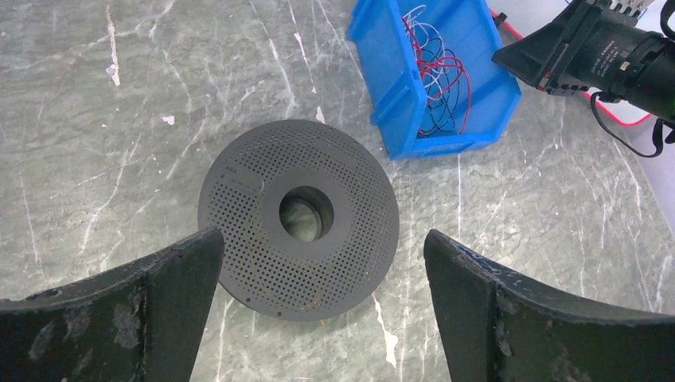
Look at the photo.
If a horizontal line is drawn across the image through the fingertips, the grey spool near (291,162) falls above it.
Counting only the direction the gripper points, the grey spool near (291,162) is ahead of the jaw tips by 6.3 inches.
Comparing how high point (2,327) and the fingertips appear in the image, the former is lower.
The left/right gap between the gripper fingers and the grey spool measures 1.6 inches to the left.
